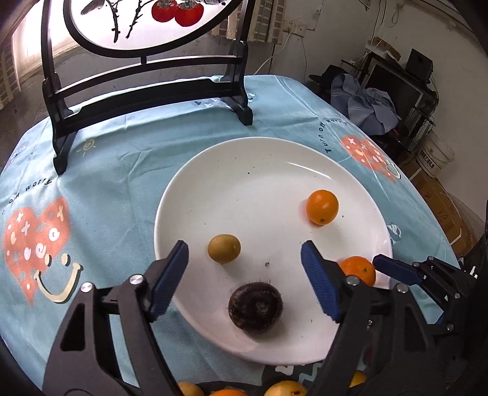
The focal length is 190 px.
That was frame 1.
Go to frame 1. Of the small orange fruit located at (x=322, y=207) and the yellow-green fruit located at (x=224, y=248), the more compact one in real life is the yellow-green fruit.
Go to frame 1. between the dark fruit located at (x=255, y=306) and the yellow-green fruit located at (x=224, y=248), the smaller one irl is the yellow-green fruit.
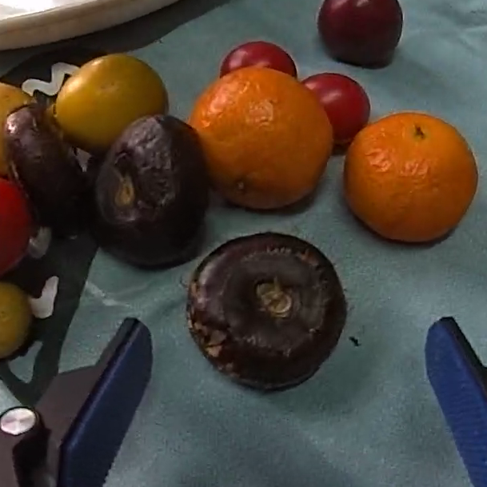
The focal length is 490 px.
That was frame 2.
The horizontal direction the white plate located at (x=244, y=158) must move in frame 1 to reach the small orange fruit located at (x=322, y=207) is right.
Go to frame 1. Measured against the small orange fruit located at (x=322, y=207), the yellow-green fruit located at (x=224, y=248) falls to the left in the image.
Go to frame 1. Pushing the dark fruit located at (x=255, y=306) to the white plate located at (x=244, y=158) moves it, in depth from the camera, farther
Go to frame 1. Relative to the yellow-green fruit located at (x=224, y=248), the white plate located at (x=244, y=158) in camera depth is farther.
